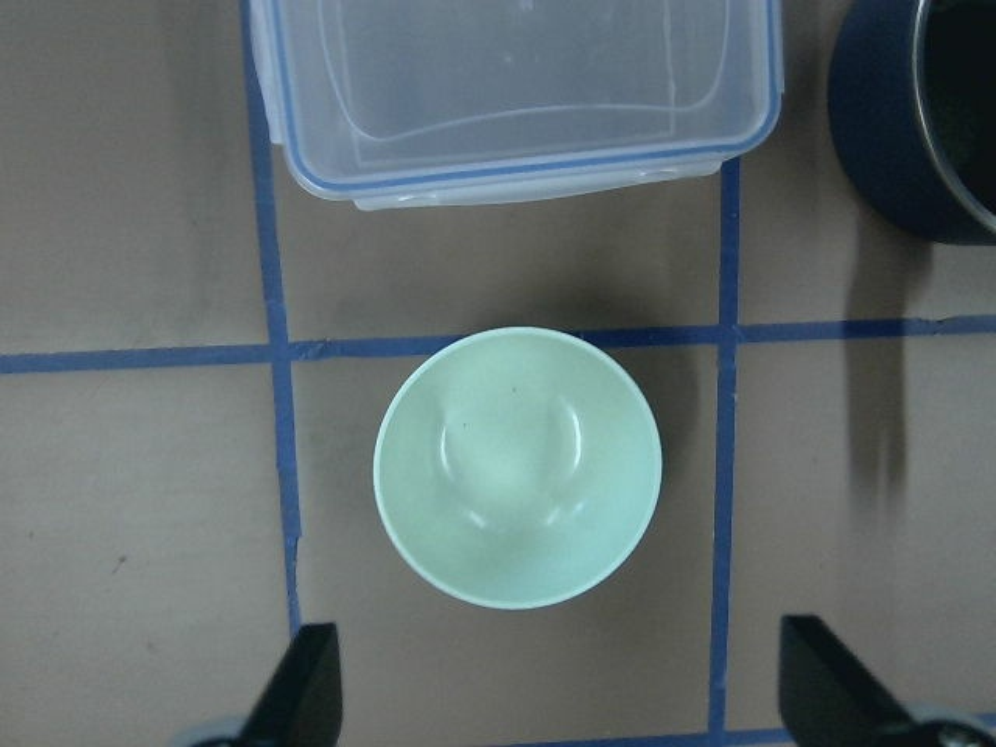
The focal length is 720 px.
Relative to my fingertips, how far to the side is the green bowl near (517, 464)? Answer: Left by 4 mm.
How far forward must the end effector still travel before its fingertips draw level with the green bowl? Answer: Around 231 mm.
